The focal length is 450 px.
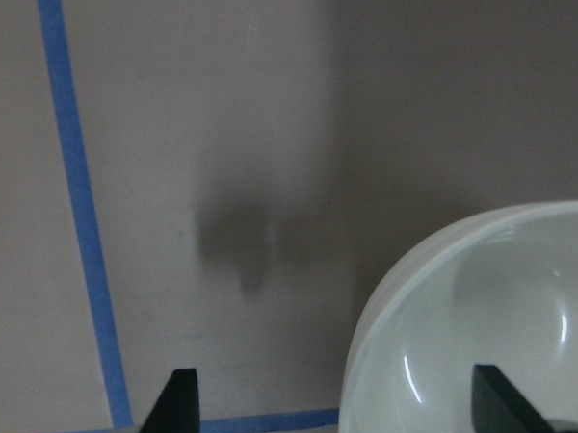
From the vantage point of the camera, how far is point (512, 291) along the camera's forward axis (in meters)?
0.210

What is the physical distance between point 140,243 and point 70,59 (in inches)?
3.28

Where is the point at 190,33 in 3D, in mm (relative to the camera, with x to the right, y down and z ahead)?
(-41, -77, 187)

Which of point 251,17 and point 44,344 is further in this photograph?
point 44,344

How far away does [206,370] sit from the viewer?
21.5 centimetres

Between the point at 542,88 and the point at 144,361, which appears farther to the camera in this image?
the point at 144,361

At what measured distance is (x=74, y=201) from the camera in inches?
7.84

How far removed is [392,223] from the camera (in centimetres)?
20.3

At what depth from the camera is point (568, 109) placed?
0.642 ft

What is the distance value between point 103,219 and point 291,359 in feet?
0.356

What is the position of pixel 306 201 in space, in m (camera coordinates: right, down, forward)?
(0.008, -0.007, 0.201)

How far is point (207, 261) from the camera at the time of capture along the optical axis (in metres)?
0.205

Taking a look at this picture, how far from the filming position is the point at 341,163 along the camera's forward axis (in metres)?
0.198

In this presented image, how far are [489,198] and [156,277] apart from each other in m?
0.157

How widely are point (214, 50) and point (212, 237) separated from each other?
8.1 cm

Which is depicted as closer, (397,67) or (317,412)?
(397,67)

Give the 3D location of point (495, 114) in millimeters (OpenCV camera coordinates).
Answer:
(91, -45, 195)

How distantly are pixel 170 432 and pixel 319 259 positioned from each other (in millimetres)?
106

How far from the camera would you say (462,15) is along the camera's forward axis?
0.617 feet

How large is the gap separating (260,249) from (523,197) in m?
0.123

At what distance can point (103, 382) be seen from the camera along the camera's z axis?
8.48 inches
